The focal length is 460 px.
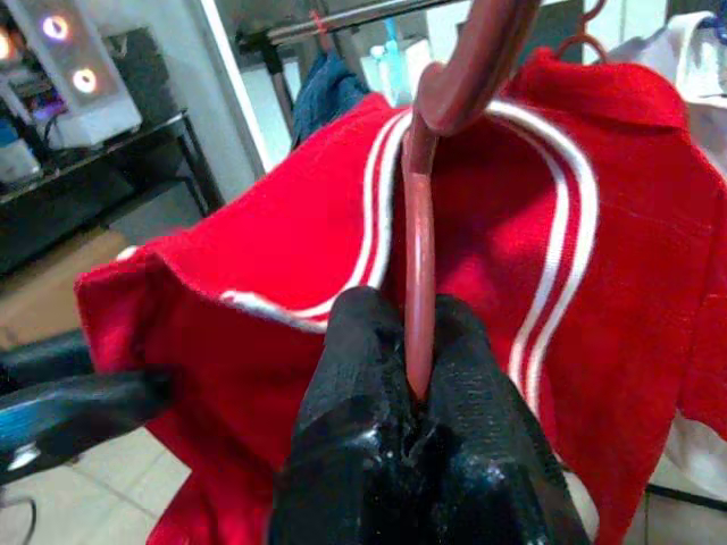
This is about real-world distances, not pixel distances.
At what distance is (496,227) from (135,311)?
10.8 cm

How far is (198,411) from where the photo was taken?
0.552ft

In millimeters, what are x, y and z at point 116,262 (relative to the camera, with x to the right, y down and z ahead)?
(-66, -2, 126)

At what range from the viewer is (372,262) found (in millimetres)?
104

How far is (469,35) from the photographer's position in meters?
0.056

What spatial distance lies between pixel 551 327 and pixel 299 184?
0.236 ft

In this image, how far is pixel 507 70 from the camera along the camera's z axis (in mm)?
57

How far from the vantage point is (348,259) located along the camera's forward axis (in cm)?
10.8

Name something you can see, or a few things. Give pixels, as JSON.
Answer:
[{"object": "dark red hanger", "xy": [422, 249]}]

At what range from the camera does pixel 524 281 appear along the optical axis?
0.103 meters

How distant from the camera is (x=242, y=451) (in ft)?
0.602

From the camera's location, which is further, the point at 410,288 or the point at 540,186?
the point at 540,186

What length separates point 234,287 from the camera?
0.107 m

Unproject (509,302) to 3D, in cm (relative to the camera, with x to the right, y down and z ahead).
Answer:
(3.6, 0.8, 10.7)

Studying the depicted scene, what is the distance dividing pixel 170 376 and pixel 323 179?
3.51 inches

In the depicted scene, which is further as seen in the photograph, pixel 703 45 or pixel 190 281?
pixel 703 45

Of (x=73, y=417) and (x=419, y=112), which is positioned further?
(x=73, y=417)
